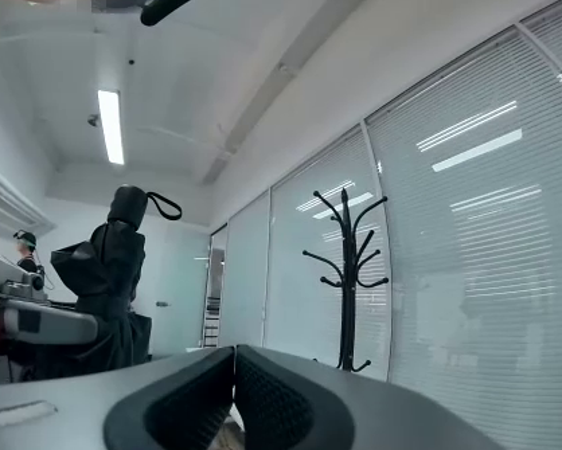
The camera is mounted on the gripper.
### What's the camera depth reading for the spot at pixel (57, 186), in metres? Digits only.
3.0

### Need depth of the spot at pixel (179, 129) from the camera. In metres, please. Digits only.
3.3

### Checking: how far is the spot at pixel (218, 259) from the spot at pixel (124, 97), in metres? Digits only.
3.6

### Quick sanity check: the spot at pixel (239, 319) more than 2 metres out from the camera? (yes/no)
Yes.

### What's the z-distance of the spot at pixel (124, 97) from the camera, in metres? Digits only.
2.4

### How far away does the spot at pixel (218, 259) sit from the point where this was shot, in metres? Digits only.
4.4

